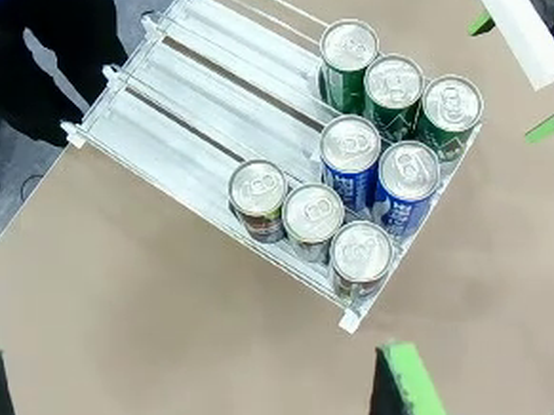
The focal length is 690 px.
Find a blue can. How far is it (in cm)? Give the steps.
Location: (349, 138)
Opposite edges: (322, 164), (375, 164)
Span in the image = 375 − 322 = 53 px
True span ≈ 4.4 cm
Depth = focal length × true span / span in the image = 690 × 4.4 / 53 = 57.3 cm
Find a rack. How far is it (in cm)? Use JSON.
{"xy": [214, 94], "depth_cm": 75.1}
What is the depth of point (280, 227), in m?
0.623
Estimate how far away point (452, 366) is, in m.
0.609
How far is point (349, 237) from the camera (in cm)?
54.8
